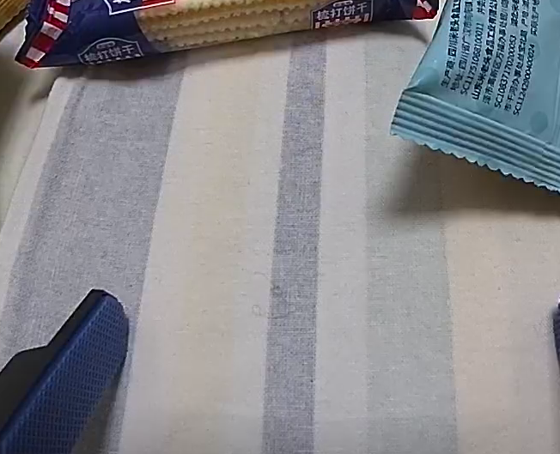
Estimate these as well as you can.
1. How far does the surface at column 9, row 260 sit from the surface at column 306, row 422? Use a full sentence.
A string stretched from the surface at column 306, row 422 to the surface at column 9, row 260 would measure 8.5 cm.
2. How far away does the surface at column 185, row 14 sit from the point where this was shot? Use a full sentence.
As far as I can tell, the surface at column 185, row 14 is 13.8 cm from the camera.
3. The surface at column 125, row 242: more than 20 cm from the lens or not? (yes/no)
No.
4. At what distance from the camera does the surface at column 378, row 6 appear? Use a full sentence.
The surface at column 378, row 6 lies at roughly 14.1 cm from the camera.
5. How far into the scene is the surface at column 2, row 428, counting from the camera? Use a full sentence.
Seen from the camera, the surface at column 2, row 428 lies at a depth of 7.2 cm.
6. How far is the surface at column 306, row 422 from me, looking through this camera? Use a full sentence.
From where the picture was taken, the surface at column 306, row 422 is about 10.6 cm away.
